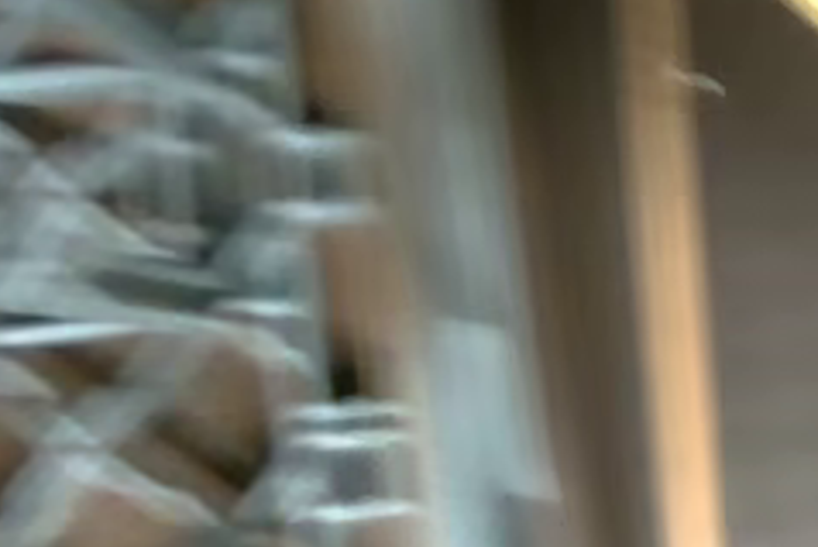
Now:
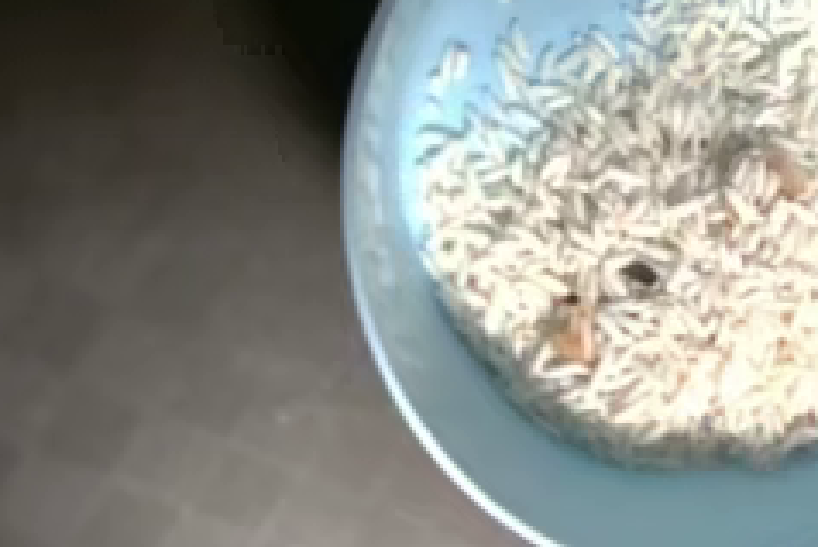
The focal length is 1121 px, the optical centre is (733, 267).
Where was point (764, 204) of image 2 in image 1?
out of view
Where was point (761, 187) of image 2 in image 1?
out of view
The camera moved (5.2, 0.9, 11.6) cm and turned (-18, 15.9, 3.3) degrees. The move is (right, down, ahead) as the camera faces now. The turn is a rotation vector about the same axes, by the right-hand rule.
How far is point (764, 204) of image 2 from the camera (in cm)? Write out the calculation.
In image 1: out of view, so can't triangulate
Estimated depth ~ 18.6 cm
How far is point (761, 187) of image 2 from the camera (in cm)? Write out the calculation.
In image 1: out of view, so can't triangulate
Estimated depth ~ 18.5 cm
